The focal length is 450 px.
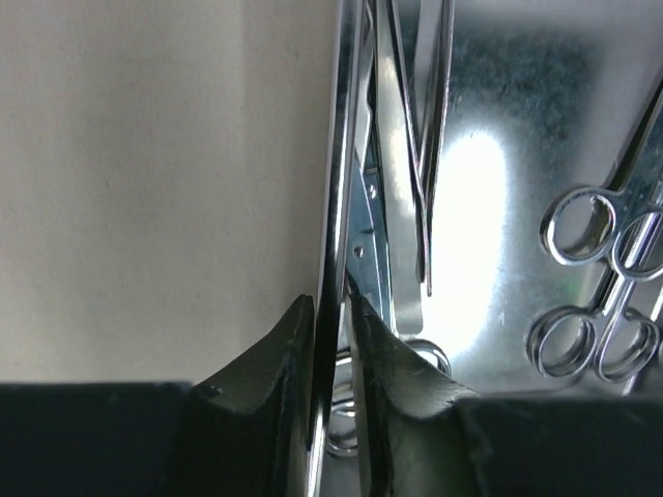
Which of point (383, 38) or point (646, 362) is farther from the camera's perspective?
point (646, 362)

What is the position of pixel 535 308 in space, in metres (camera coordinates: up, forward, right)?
(-0.023, 0.173, 0.079)

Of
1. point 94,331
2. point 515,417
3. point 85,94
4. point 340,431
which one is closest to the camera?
point 515,417

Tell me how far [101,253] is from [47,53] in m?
0.058

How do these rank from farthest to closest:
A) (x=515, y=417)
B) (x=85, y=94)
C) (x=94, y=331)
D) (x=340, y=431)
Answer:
(x=340, y=431), (x=94, y=331), (x=85, y=94), (x=515, y=417)

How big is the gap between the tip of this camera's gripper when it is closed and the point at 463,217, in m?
0.054

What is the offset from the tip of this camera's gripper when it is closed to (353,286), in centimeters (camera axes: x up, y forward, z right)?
(0.6, 0.4, 0.8)

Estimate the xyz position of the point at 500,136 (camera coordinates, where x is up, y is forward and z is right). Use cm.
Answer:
(3.7, 14.6, 5.5)

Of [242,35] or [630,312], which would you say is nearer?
[242,35]

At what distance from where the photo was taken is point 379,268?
15.4 centimetres

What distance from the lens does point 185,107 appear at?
0.424 ft

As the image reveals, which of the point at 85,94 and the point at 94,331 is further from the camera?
the point at 94,331

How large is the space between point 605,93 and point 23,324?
20.6cm

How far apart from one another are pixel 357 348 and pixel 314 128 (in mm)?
70

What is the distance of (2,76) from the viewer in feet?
0.392

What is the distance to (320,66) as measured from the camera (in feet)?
0.429

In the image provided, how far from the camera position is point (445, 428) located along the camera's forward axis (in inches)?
1.53

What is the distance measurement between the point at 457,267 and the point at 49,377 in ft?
0.481

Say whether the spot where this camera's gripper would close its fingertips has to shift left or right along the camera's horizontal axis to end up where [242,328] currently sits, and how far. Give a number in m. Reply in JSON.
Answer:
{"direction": "left", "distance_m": 0.031}

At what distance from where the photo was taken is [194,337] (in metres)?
0.155

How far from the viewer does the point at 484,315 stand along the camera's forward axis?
170 mm

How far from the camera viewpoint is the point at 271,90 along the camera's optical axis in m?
0.131

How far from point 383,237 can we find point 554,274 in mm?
71

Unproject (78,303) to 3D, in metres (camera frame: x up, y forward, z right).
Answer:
(-0.018, 0.144, -0.082)

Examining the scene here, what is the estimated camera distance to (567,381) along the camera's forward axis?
18.9 centimetres

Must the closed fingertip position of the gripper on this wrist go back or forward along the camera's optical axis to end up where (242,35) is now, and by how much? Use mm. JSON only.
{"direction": "back", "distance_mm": 24}

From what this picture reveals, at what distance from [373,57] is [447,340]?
0.104m
